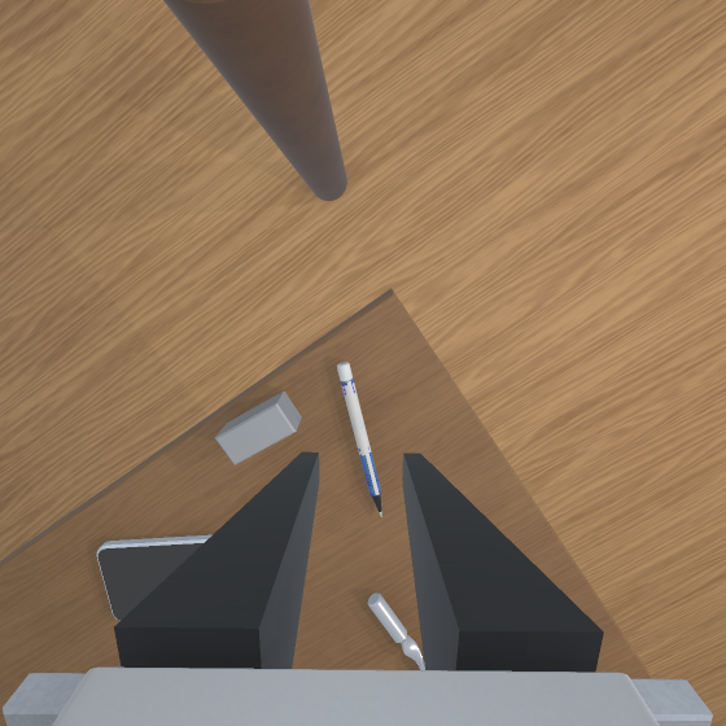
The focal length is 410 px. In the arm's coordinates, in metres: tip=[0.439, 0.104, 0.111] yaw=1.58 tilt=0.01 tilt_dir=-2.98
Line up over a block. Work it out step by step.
Block: at (258, 428)
Spot straight below the gripper: (362, 365)
Gap right in the image ≈ -0.068 m
Gap up in the image ≈ -0.037 m
Image right, in the arm's axes = (cos(yaw), sin(yaw)) = (cos(1.58), sin(1.58)) = (-0.009, 1.000)
Image up, in the arm's axes = (-sin(yaw), cos(yaw)) = (-1.000, -0.009)
Move = gap right · image right + gap up · image up = -0.068 · (-0.009, 1.000) + (-0.037) · (-1.000, -0.009) = (0.038, -0.068) m
Goal = tip + move = (0.439, 0.104) + (0.038, -0.068) = (0.477, 0.036) m
Length of the move = √(0.038² + (-0.068)²) = 0.078 m
Lined up already (within 0.02 m)? 0.078 ≥ 0.02, so no
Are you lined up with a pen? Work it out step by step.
Pen: at (359, 433)
Spot straight below the gripper: (362, 365)
Gap right in the image ≈ -0.001 m
Gap up in the image ≈ -0.048 m
Image right, in the arm's axes = (cos(yaw), sin(yaw)) = (cos(1.58), sin(1.58)) = (-0.009, 1.000)
Image up, in the arm's axes = (-sin(yaw), cos(yaw)) = (-1.000, -0.009)
Move = gap right · image right + gap up · image up = -0.001 · (-0.009, 1.000) + (-0.048) · (-1.000, -0.009) = (0.048, -0.001) m
Goal = tip + move = (0.439, 0.104) + (0.048, -0.001) = (0.487, 0.103) m
Length of the move = √(0.048² + (-0.001)²) = 0.048 m
Lined up (within 0.02 m)? 0.048 ≥ 0.02, so no
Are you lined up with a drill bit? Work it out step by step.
Drill bit: at (396, 628)
Spot straight below the gripper: (362, 365)
Gap right in the image ≈ 0.029 m
Gap up in the image ≈ -0.217 m
Image right, in the arm's axes = (cos(yaw), sin(yaw)) = (cos(1.58), sin(1.58)) = (-0.009, 1.000)
Image up, in the arm's axes = (-sin(yaw), cos(yaw)) = (-1.000, -0.009)
Move = gap right · image right + gap up · image up = 0.029 · (-0.009, 1.000) + (-0.217) · (-1.000, -0.009) = (0.217, 0.031) m
Goal = tip + move = (0.439, 0.104) + (0.217, 0.031) = (0.656, 0.135) m
Length of the move = √(0.217² + 0.031²) = 0.219 m
Lined up (within 0.02 m)? 0.219 ≥ 0.02, so no
